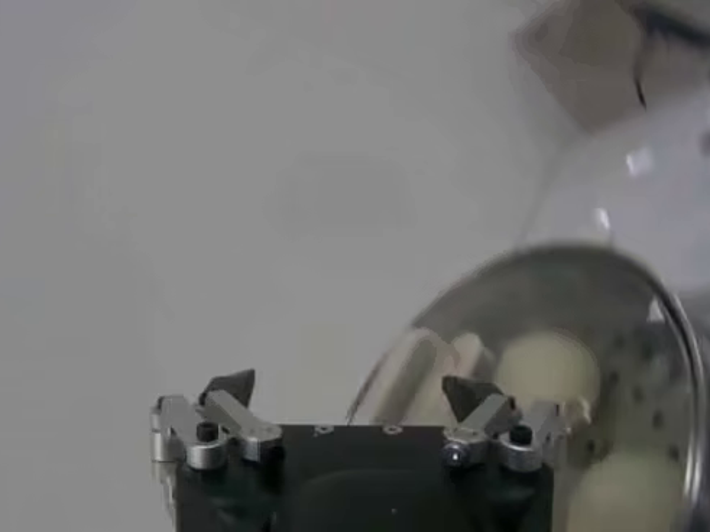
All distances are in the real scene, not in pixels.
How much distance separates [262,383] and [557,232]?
56.4 centimetres

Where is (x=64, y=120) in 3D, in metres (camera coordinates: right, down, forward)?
(-0.328, -0.164, 0.513)

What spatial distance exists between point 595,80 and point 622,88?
53 millimetres

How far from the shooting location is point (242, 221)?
58.5 centimetres

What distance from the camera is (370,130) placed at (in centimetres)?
69.0

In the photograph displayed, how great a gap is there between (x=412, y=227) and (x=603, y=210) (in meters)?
0.317

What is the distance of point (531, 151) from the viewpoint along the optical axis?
856 mm

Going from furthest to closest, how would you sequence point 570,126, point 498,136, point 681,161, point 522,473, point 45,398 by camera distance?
point 570,126, point 498,136, point 681,161, point 45,398, point 522,473

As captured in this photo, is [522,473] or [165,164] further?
[165,164]

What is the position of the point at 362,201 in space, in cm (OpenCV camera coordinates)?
(0.9, -9.0, 67.1)

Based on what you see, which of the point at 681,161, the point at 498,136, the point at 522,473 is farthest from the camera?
the point at 498,136

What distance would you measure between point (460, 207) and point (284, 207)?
297 mm

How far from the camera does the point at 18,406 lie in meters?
0.460

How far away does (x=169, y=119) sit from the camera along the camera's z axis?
563 millimetres

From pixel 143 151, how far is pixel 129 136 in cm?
2.3

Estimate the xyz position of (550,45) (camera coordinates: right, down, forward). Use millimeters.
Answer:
(350, -397, 878)

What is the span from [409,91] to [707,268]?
447mm

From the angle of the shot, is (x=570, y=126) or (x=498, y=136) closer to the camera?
(x=498, y=136)

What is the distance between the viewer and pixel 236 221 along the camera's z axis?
0.582 metres

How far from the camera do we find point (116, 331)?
51.0cm

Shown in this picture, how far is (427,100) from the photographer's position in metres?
0.748

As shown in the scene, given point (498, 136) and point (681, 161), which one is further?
point (498, 136)

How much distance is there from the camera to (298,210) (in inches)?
24.50
